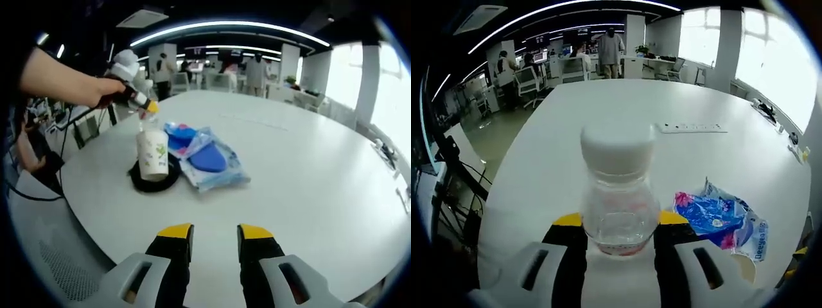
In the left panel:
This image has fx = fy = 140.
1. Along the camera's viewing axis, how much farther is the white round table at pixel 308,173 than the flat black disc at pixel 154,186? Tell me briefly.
1.9 inches farther.
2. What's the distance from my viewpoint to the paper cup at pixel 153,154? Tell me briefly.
I'd estimate 8.7 inches.
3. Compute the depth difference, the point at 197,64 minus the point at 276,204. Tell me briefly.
104.8 inches.
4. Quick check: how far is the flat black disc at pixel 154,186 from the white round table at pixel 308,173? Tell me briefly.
It's about 14.0 inches.
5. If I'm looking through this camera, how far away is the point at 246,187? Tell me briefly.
I'd estimate 9.9 inches.
